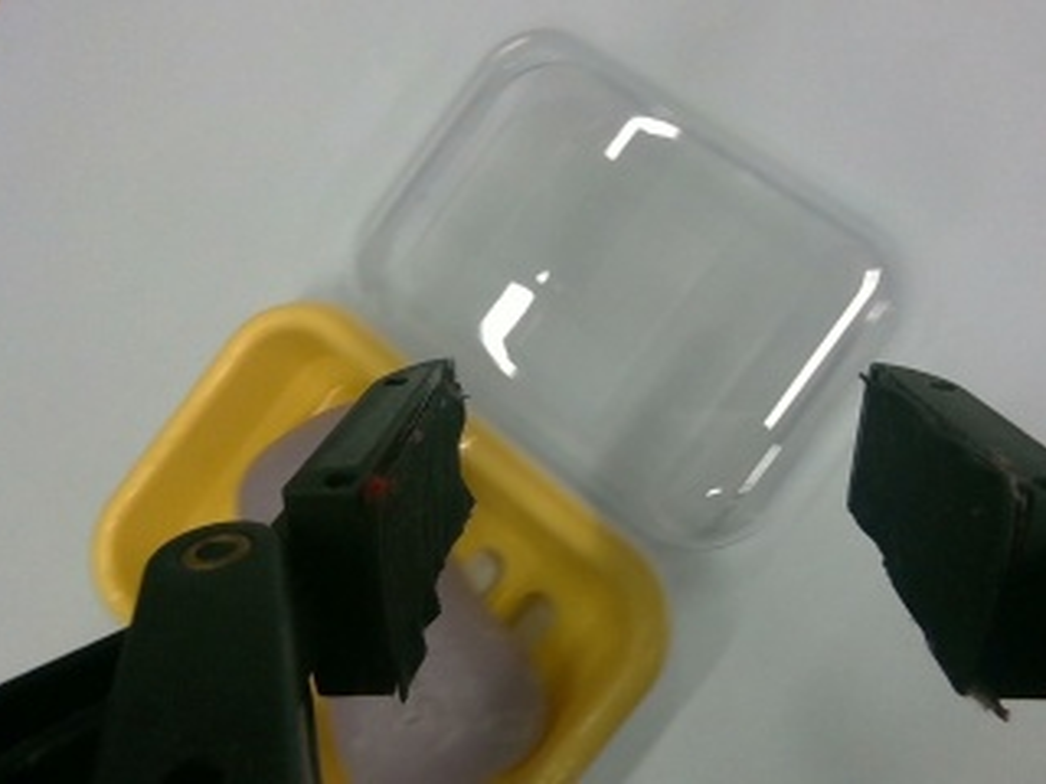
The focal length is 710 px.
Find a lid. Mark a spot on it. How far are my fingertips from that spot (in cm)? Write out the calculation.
Where the fingertips would meet: pixel (659, 432), depth ≈ 11.2 cm
Lid: pixel (639, 285), depth ≈ 19.6 cm
Ahead = object depth - fingertip depth = 19.6 - 11.2 = 8.4 cm
Right of the fingertips ≈ 0.2 cm
Down from the fingertips ≈ -3.6 cm
Straight-line distance = √(ahead² + right² + down²) = √(8.4² + 0.2² + (-3.6)²) = 9.1 cm
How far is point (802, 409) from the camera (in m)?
0.187
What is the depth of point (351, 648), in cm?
7.4
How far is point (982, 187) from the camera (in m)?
0.184
